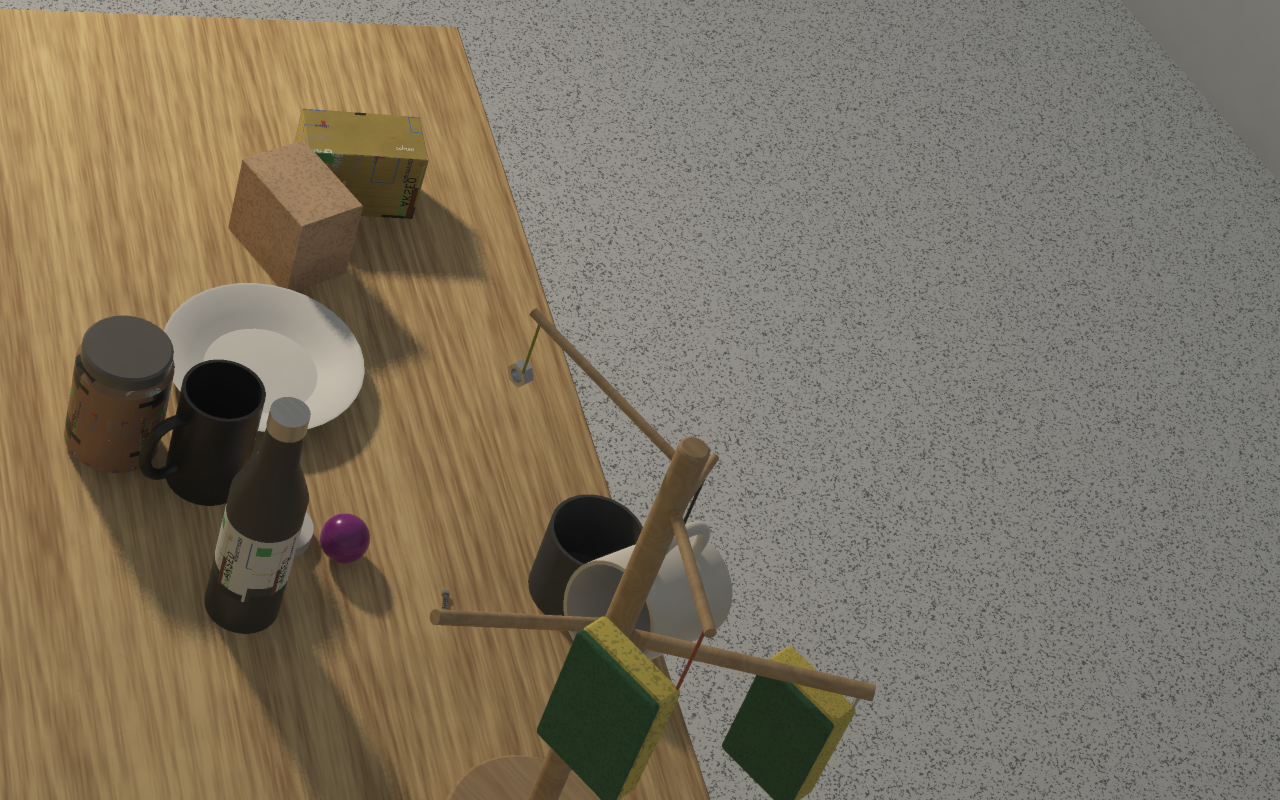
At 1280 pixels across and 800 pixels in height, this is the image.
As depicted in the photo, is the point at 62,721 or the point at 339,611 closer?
the point at 62,721

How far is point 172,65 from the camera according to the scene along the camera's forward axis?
2375mm

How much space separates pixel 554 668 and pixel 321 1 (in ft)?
7.228

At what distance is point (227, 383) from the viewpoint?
2.007 meters

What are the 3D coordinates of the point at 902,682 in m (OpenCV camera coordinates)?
(0.356, 0.383, 3.332)

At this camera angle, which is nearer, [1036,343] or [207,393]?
[207,393]

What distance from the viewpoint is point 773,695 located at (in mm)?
1729

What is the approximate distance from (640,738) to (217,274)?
2.644 ft

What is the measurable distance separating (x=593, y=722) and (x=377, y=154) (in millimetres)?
812

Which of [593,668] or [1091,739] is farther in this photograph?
[1091,739]

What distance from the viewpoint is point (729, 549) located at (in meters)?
3.411

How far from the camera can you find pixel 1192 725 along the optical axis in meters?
3.423

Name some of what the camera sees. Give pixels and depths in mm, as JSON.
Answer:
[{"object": "mug", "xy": [208, 432], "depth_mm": 1956}, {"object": "box", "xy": [370, 156], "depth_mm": 2249}]

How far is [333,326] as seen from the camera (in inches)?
85.46

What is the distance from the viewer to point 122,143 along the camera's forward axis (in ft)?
7.491

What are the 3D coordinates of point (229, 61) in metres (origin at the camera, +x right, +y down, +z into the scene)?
(-0.401, -0.331, 2.402)

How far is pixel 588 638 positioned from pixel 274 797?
395 mm

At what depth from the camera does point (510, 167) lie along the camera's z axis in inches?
150.81
